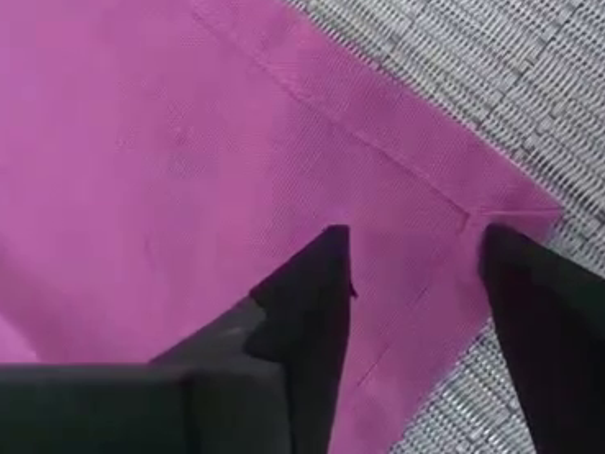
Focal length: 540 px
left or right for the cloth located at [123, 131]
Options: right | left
left
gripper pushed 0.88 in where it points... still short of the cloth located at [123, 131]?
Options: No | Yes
Yes
